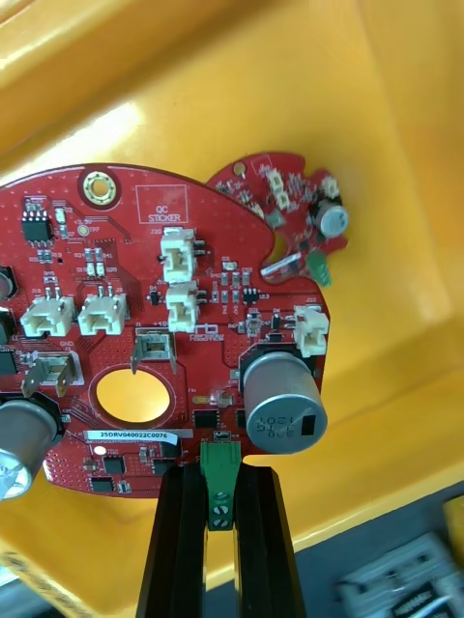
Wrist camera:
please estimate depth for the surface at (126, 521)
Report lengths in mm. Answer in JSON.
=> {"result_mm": 308}
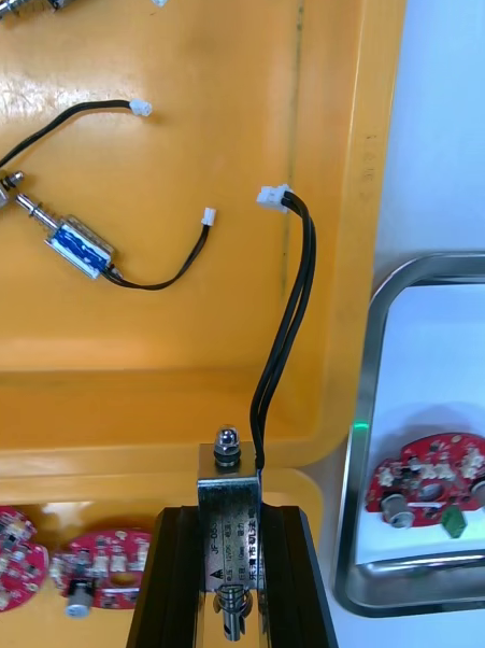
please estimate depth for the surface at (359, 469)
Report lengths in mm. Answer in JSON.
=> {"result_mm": 249}
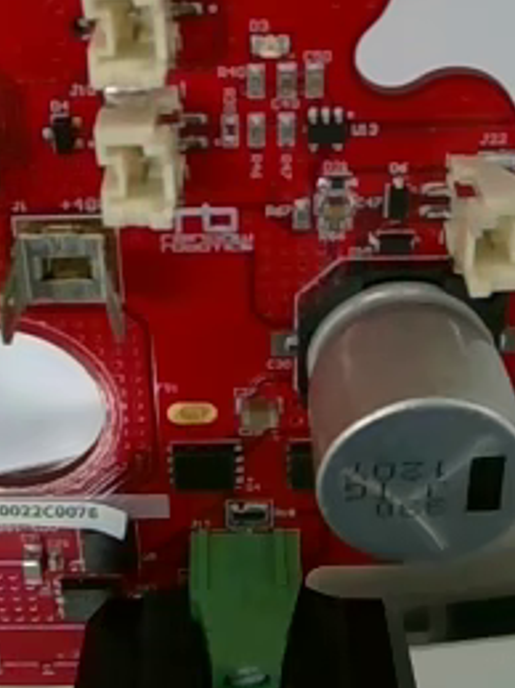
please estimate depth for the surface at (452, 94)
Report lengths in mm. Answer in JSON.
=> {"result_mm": 81}
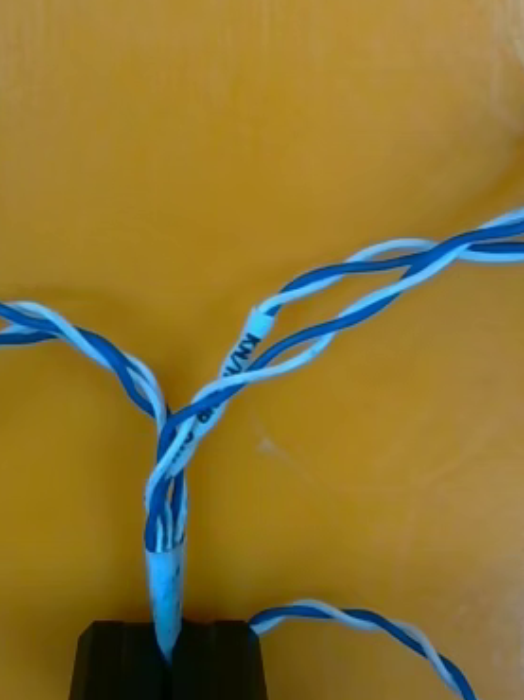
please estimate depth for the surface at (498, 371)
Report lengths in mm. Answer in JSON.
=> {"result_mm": 101}
